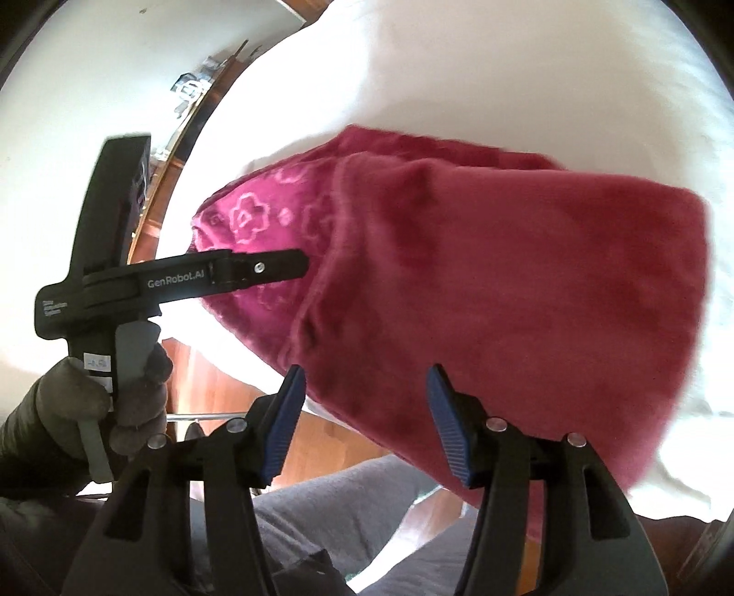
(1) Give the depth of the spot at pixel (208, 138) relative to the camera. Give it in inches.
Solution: 26.0 inches.
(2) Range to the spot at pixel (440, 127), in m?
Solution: Around 0.248 meters.
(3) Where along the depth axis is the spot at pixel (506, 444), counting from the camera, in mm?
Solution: About 65 millimeters.
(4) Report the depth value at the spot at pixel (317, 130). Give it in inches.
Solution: I'd estimate 14.3 inches.
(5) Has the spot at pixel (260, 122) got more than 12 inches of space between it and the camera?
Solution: Yes.
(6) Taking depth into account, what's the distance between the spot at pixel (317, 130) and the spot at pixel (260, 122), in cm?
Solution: They're about 23.0 centimeters apart.
